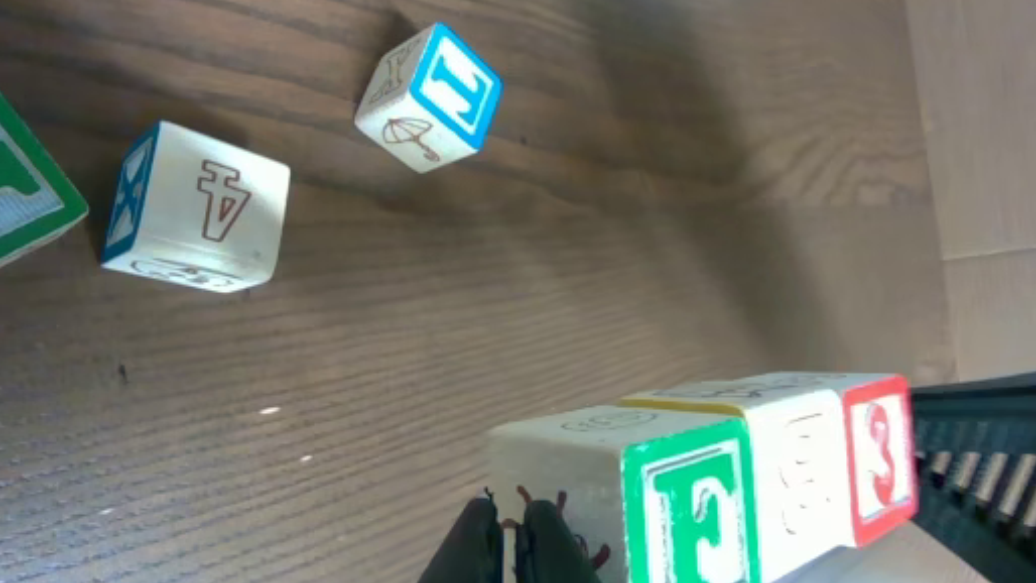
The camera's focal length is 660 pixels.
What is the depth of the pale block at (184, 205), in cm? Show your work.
True size: about 3.7 cm
Endpoints: (117, 190), (280, 227)
Size in pixels = sqrt((280 - 117)^2 + (227 - 190)^2) = 167 px
Distance from the camera = focal length * true size / size in pixels = 660 * 3.7 / 167 = 14.6 cm
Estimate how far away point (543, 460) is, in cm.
9.7
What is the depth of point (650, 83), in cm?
33.7
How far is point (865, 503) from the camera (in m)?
0.125
